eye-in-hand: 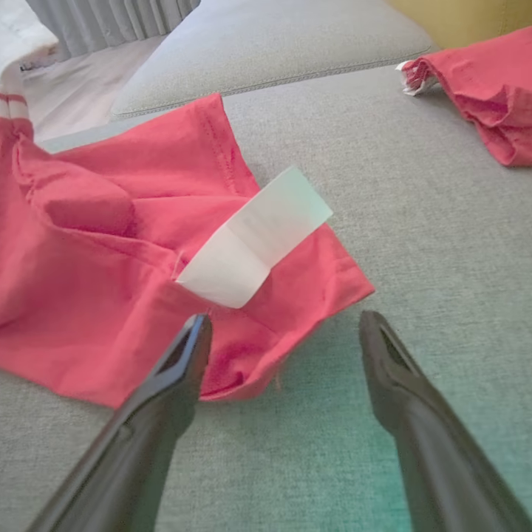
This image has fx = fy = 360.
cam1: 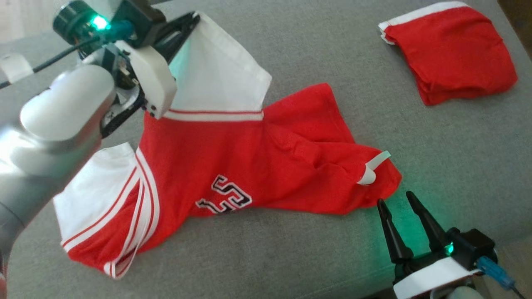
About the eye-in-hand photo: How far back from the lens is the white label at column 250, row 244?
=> About 14 cm from the camera.
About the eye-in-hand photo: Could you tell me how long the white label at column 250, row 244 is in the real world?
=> Around 6 cm, longest side.
